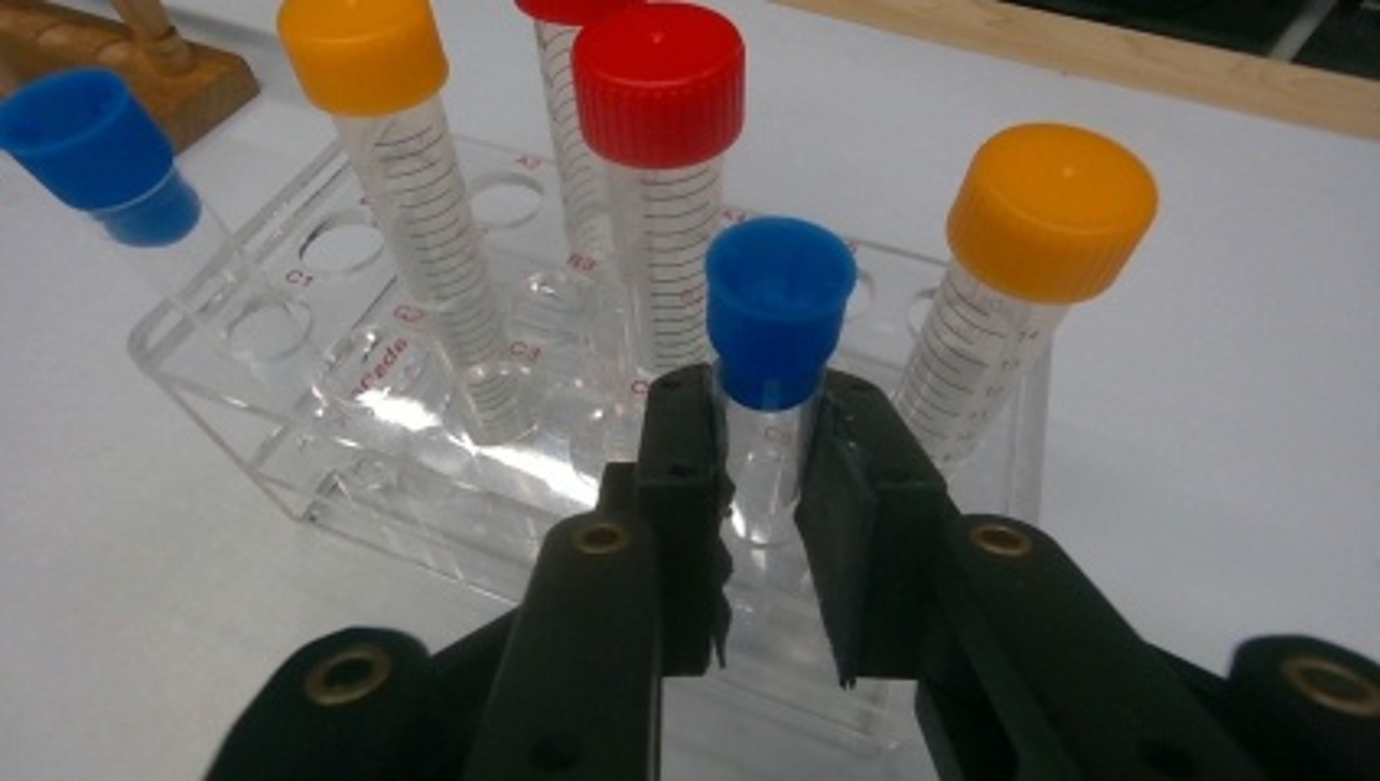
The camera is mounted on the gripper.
Sliding a ruler held flat across the picture from its top edge downward, which of the blue cap near (779, 265) or the red cap near (659, 56) does the ruler reach first?
The red cap
Scanning the photo from right to left, which object comes up first: the red cap near (659, 56) or the orange-capped tube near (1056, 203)?
The orange-capped tube
Which way would you flick the blue cap near (779, 265), right or left from the camera's view, to widen its gap to the orange-capped tube?
Left
For a loop over y counting down from height-1 in top-left-origin pixel coordinates, which is reached first, the blue cap near (779, 265) or the red cap near (659, 56)?
The blue cap
